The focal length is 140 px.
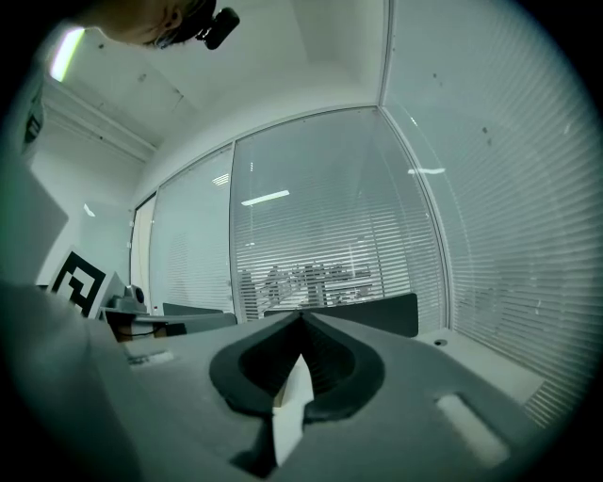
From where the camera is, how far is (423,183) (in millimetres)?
682

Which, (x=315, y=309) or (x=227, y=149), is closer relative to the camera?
(x=315, y=309)

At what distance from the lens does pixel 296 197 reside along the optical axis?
847 mm

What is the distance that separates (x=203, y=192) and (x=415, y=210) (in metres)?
1.546

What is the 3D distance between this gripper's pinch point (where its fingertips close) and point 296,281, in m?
0.677

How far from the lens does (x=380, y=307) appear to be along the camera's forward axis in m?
0.604

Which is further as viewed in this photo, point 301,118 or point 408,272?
point 301,118

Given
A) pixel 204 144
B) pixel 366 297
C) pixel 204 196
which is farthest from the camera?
pixel 204 144

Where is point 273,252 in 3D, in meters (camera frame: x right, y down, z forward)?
(-0.174, 0.065, 0.817)

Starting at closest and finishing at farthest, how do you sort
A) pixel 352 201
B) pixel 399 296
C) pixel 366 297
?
1. pixel 399 296
2. pixel 366 297
3. pixel 352 201

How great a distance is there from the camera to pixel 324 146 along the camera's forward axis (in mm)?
877

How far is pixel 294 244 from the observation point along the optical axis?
31.49 inches

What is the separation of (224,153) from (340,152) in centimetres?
101.6

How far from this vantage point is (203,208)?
1.004m

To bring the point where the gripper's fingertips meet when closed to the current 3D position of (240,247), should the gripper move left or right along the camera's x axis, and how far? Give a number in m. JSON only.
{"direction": "left", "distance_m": 0.395}

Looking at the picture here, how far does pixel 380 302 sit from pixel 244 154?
1375 millimetres

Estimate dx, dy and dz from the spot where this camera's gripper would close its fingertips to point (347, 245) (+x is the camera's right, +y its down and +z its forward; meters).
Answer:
(0.238, -0.034, 0.634)

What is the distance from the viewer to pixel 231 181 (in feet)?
3.198

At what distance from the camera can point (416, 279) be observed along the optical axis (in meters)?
0.630

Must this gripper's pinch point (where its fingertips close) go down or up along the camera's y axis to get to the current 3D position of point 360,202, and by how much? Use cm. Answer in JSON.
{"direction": "up", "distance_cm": 27.3}

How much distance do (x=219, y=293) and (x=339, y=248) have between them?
2.656 ft

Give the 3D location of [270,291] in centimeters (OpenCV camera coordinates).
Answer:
(-18.8, 28.6, 78.4)

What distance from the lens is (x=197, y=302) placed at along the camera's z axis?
0.851 metres

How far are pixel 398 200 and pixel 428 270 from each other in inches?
16.68

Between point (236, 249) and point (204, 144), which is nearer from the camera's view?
point (236, 249)

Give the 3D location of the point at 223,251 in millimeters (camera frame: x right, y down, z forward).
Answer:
(-531, 68, 877)

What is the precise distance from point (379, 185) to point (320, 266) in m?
0.584
